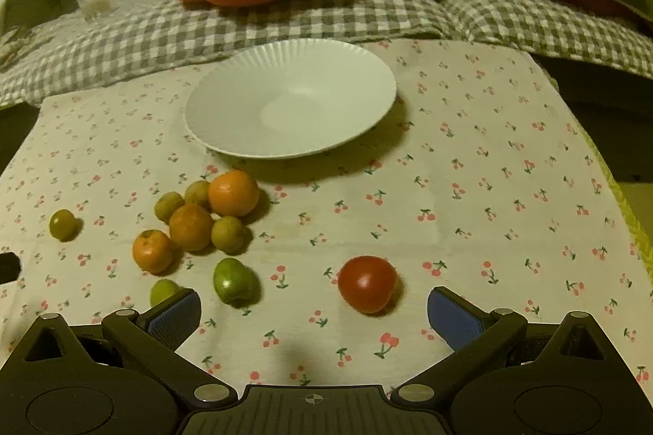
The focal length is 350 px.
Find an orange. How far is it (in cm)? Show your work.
Pixel: (233, 193)
Edge pixels: (211, 205), (257, 184)
Size in the image = sqrt((257 - 211)**2 + (205 - 184)**2) = 51 px
True size ~ 4.0 cm
Distance = focal length * true size / size in the image = 350 * 4.0 / 51 = 27.5 cm
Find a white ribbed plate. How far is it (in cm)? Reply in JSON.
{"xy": [287, 98], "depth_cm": 37.8}
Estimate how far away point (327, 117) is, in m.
0.345
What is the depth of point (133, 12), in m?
0.496
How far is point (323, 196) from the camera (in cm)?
28.8
